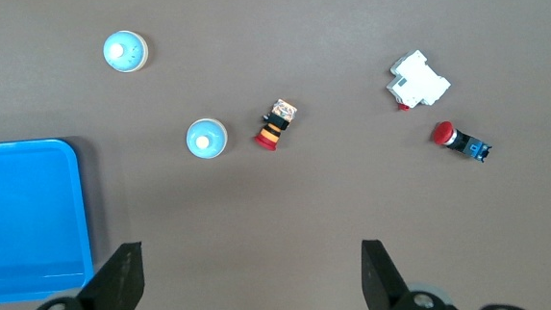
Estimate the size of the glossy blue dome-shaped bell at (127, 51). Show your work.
True span ≈ 6.3 cm
Edge pixels: (103, 51), (147, 51)
Apparent span = 147 - 103 = 44 px
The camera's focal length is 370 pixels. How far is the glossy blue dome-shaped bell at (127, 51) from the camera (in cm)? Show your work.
Distance from the camera = focal length × true span / apparent span = 370 × 6.3 / 44 = 53.0 cm
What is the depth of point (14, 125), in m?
0.602
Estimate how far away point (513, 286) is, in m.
0.614
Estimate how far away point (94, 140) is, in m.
0.603
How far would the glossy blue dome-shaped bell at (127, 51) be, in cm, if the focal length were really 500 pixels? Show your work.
Distance from the camera = focal length × true span / apparent span = 500 × 6.3 / 44 = 71.6 cm
